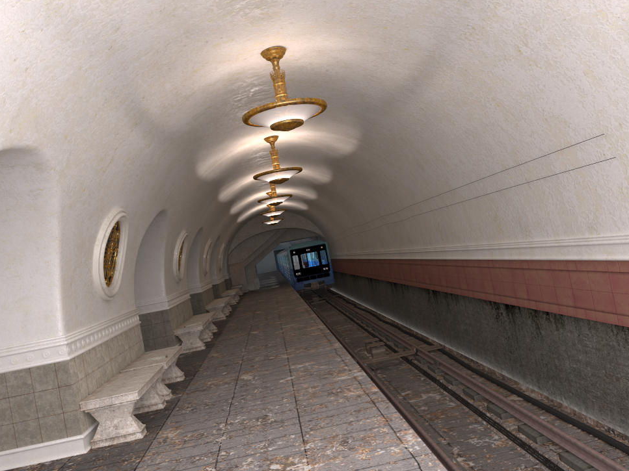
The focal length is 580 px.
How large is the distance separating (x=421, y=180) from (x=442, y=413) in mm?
4220

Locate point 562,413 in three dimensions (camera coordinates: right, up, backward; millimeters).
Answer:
(3085, -2218, -7138)

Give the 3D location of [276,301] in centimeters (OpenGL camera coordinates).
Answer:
(-141, -244, -2124)

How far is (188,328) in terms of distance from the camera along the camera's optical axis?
474 inches

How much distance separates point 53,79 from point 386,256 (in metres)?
13.1

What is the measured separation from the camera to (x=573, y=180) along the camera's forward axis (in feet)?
19.8

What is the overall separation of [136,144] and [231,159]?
17.7 feet

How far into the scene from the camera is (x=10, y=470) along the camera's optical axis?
5.84m

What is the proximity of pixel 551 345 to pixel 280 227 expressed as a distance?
77.9 ft

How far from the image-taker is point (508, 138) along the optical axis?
6814mm

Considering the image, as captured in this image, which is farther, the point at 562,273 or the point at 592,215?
the point at 562,273

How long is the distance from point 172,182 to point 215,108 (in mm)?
2234

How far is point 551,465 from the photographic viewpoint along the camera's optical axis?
6086mm

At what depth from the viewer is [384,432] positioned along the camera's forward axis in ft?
15.9

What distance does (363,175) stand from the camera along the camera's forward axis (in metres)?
13.7

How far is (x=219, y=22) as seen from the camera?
18.3 ft

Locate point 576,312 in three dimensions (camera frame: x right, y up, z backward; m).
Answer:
(3.03, -0.89, -6.63)

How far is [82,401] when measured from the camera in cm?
606

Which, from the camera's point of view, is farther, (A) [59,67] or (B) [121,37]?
(B) [121,37]

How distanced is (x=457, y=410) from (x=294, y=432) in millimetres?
4146

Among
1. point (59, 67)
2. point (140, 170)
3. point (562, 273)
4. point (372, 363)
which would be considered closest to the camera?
point (59, 67)

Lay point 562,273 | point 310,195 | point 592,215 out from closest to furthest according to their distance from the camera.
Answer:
point 592,215 → point 562,273 → point 310,195

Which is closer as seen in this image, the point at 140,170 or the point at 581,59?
the point at 581,59
